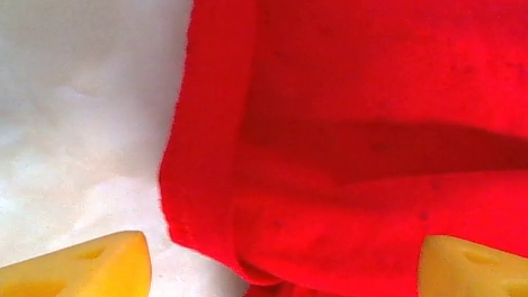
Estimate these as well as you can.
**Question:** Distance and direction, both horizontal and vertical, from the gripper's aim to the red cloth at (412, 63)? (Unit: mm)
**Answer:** 37 mm to the right, 23 mm up

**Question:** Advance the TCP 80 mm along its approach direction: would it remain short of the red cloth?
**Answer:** No

